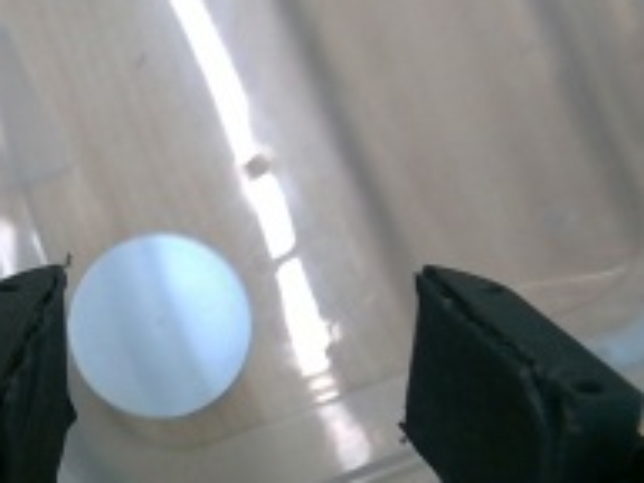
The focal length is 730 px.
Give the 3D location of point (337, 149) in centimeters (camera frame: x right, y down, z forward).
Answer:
(0.4, -2.8, 22.7)

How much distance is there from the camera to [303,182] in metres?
0.223

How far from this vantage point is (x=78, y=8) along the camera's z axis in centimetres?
21.9

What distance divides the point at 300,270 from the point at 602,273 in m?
0.091

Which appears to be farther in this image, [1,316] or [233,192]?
[233,192]

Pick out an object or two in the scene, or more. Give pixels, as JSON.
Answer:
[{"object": "white disc", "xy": [162, 323]}]

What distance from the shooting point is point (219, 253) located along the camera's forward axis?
0.705 feet

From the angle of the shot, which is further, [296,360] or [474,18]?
[474,18]

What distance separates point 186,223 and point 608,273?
12.7 cm

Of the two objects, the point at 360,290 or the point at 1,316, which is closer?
the point at 1,316

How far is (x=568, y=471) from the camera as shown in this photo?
74mm

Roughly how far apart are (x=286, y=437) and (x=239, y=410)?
1.6 centimetres

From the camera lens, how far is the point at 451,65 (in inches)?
9.41

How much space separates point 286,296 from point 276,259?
0.037 ft

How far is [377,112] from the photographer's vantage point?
0.232 meters

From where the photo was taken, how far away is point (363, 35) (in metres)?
0.235

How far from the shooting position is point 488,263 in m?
0.230

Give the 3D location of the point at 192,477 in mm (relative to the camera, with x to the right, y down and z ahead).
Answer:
(-37, 68, 203)
